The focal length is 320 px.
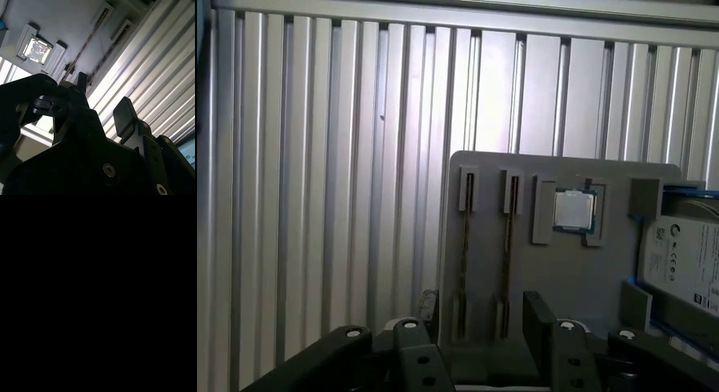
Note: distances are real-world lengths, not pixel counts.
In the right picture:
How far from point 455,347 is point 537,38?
279 mm

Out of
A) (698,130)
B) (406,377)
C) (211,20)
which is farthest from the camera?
(698,130)

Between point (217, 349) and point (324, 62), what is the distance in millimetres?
270

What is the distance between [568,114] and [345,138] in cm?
19.5

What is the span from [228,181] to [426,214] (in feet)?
0.56

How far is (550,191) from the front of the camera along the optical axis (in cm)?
27.1

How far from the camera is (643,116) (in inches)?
11.28

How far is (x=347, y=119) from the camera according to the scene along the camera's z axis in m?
0.28

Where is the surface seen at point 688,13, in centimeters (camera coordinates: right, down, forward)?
(19.9, -16.2, 27.7)

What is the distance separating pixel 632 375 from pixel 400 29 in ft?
0.93

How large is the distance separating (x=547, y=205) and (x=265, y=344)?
27.8 cm

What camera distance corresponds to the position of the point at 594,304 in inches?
11.29

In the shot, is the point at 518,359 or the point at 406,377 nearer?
the point at 406,377

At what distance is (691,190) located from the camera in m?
0.23

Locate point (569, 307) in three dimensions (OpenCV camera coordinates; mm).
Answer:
(98, 96, 286)

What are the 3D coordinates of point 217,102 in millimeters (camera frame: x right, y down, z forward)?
(-204, -83, 269)

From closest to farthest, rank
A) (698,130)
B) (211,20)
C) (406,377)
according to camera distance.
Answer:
(406,377), (211,20), (698,130)

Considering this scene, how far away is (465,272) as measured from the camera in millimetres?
276

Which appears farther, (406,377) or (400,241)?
(400,241)

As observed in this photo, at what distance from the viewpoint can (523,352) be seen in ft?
0.94

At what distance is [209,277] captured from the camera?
0.917ft

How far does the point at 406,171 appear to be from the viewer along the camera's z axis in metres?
0.28
